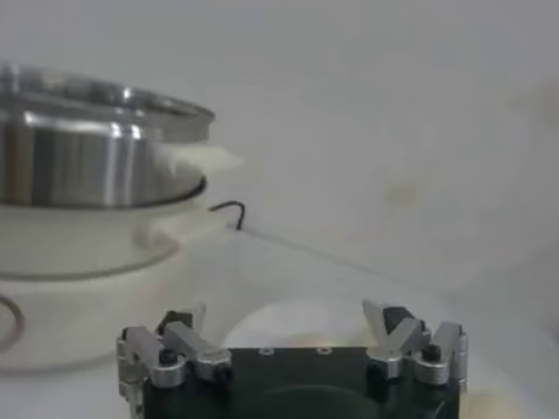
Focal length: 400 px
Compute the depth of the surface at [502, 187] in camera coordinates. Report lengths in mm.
603 mm.
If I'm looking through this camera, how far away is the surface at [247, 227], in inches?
28.5 in.
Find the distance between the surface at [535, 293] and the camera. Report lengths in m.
0.620 m.
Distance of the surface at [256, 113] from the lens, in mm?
687 mm.
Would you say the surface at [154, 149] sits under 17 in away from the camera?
Yes.
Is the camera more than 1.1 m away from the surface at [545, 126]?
No.
